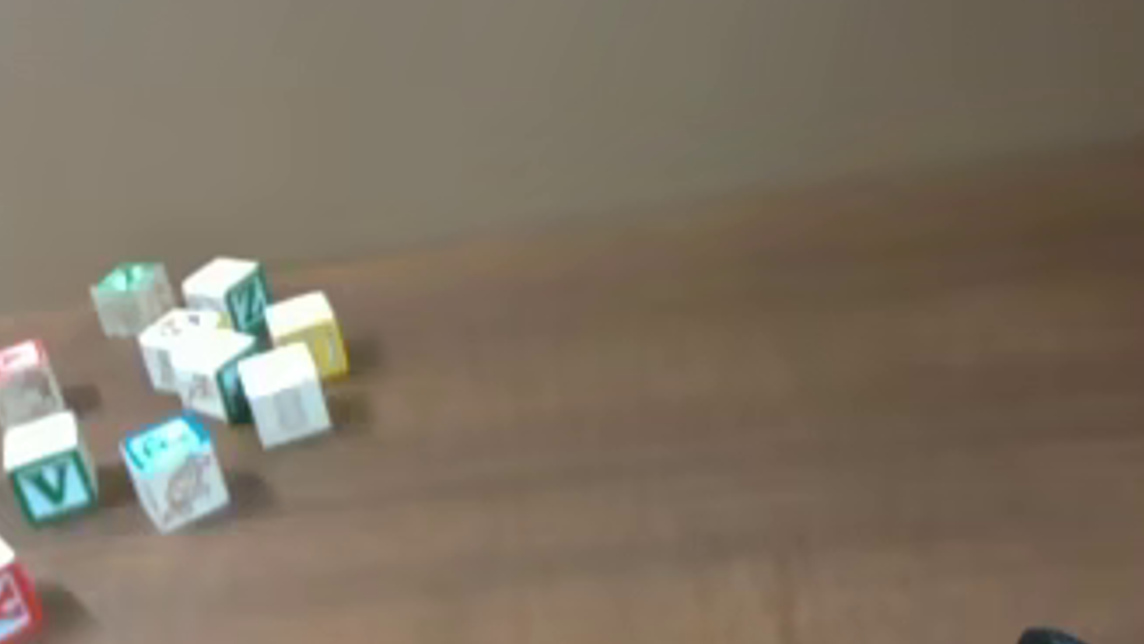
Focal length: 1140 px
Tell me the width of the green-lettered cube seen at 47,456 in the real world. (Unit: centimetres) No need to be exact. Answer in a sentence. The span of the green-lettered cube seen at 47,456 from edge to edge is 3 centimetres.
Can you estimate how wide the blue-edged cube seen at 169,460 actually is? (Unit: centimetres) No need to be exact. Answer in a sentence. The estimated width of the blue-edged cube seen at 169,460 is 3 centimetres.
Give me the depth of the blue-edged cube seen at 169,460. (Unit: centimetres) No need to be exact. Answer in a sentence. The z-distance from the camera to the blue-edged cube seen at 169,460 is 43 centimetres.
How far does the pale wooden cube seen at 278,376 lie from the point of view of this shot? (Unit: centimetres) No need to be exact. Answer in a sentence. In this image, the depth of the pale wooden cube seen at 278,376 is roughly 48 centimetres.
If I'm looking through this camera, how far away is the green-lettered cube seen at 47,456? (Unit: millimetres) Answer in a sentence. The camera sees the green-lettered cube seen at 47,456 at a depth of 453 millimetres.
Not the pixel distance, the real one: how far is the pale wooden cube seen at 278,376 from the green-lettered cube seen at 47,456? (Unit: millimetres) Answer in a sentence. A straight line from the pale wooden cube seen at 278,376 to the green-lettered cube seen at 47,456 would be 97 millimetres long.
